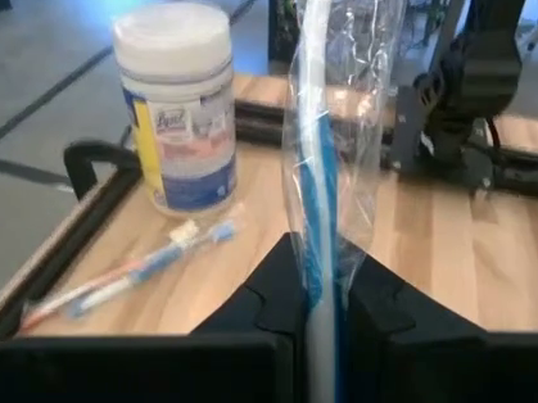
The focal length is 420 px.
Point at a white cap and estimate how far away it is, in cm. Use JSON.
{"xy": [171, 36], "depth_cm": 34.5}
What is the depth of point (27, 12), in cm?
317.7
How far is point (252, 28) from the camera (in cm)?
293.8
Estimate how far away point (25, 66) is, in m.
2.568
